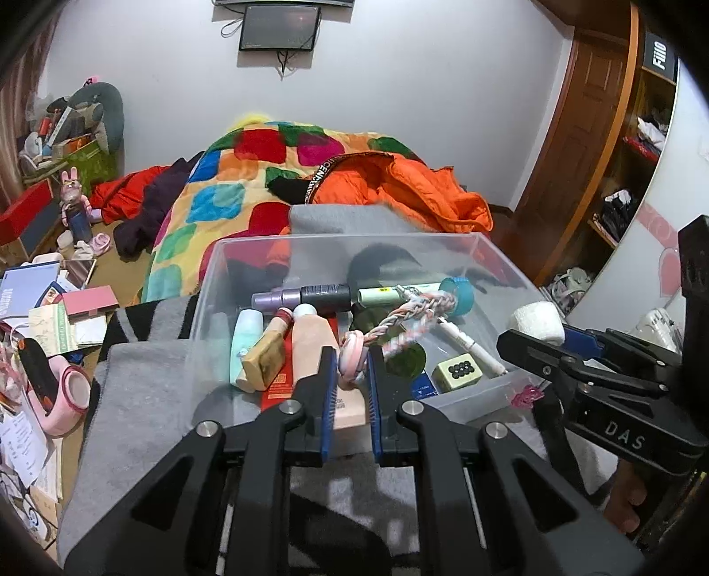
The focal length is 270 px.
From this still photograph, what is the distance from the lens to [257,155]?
24.90 inches

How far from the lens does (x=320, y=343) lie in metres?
0.164

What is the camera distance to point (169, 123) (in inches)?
43.37

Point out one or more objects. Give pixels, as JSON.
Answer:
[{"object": "clear plastic bin", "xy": [213, 284]}, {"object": "pink band", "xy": [67, 399]}]

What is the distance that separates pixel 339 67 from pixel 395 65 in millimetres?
333

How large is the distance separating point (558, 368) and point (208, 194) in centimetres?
65.8

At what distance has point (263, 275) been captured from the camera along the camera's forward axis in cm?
22.7

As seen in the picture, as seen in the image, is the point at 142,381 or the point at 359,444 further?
the point at 142,381

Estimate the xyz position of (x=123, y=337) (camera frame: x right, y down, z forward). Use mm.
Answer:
(-215, 48, 183)

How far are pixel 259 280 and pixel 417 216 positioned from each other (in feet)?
1.066

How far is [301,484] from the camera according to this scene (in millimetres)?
133

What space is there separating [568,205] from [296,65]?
6.646ft

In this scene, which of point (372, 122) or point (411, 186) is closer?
point (411, 186)

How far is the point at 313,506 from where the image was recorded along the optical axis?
122 millimetres

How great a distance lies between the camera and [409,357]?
0.565ft

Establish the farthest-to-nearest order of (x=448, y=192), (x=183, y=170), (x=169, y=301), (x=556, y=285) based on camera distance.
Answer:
(x=556, y=285) > (x=183, y=170) > (x=448, y=192) > (x=169, y=301)

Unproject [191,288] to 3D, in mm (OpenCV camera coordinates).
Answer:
(-254, 4, 369)

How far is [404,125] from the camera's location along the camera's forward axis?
1.517 meters
